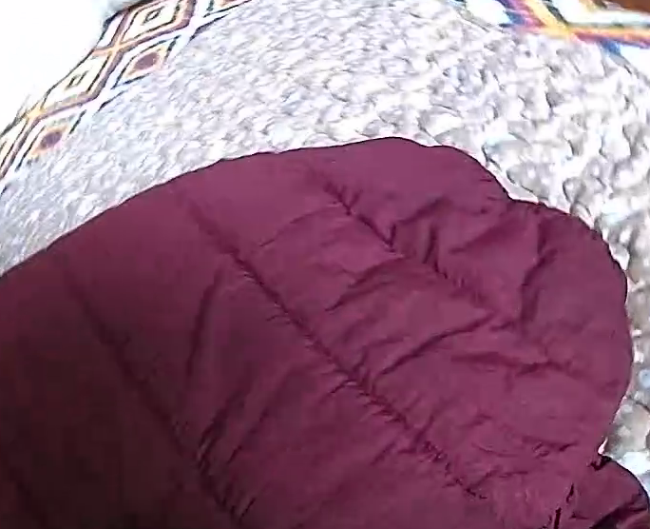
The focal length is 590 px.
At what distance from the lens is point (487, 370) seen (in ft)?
0.41

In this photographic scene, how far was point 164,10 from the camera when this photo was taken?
0.65 metres

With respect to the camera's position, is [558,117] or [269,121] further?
[269,121]

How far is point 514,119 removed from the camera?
0.26 meters

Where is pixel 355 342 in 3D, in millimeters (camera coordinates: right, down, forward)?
(7, 17, 128)

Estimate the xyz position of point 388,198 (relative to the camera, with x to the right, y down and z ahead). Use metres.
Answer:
(0.017, -0.018, 0.160)

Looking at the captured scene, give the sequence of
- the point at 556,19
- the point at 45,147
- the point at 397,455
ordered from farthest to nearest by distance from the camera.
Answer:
1. the point at 45,147
2. the point at 556,19
3. the point at 397,455

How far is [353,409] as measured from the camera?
0.12m

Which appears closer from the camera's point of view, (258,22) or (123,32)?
(258,22)

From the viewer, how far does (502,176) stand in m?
0.24

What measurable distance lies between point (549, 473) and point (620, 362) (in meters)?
0.04

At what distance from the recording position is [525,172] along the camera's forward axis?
23.5cm

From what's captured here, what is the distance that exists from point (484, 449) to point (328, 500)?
0.03 m

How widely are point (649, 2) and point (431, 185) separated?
154.3 cm

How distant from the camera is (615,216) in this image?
0.647ft

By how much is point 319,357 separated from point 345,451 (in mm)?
22

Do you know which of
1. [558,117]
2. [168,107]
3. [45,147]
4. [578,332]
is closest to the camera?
[578,332]

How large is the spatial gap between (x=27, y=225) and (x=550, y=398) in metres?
0.41

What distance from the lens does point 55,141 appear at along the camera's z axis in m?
0.52

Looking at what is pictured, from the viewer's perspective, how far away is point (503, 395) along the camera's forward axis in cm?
12.1

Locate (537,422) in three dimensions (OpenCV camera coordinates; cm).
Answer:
(4.6, 3.3, 11.8)

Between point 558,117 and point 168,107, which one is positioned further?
point 168,107

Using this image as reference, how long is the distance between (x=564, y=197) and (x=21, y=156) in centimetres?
52.0
